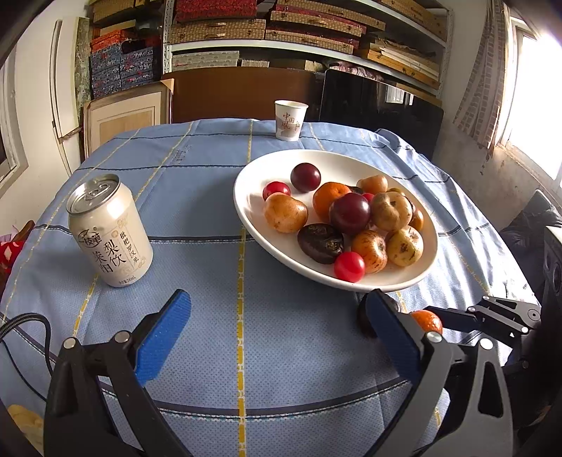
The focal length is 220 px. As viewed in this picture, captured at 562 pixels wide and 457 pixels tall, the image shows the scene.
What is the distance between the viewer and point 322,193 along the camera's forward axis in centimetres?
22.7

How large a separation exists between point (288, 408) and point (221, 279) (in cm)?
12.3

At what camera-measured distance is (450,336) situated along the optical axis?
15.2 cm

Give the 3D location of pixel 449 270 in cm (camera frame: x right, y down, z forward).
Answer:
(22.9, 5.2, 21.8)

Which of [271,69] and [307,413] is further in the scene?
[271,69]

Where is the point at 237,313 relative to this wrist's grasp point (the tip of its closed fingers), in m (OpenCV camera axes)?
(-0.033, 0.032, 0.034)

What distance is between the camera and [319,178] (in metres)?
0.274

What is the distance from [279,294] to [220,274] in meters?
0.057

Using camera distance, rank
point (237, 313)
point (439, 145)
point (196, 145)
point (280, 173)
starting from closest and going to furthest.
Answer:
point (237, 313), point (280, 173), point (196, 145), point (439, 145)

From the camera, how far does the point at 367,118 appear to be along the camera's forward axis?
3.634 feet

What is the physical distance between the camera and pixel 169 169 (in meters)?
0.319

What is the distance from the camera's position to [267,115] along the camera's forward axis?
1130 mm

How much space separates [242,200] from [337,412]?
21.2 centimetres

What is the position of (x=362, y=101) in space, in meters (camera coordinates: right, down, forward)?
(0.495, -0.764, 1.036)

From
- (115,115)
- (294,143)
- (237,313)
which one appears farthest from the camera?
(115,115)

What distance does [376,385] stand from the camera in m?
0.124

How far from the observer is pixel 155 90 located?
876 mm

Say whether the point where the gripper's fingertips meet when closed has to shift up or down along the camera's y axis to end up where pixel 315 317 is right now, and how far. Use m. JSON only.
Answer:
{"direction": "down", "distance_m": 0.037}

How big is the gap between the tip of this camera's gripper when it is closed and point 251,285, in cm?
6.0

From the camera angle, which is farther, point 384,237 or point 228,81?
point 228,81

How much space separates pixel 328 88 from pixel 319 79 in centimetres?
9.7

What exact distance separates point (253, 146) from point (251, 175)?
181 mm

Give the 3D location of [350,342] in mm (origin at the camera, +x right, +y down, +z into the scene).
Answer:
(59, 90, 153)

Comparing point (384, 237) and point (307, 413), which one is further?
point (384, 237)

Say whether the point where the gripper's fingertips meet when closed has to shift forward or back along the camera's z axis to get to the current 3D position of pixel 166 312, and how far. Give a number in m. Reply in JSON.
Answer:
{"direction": "back", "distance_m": 0.046}

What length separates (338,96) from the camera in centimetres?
101.5

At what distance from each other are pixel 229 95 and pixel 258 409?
1.301 meters
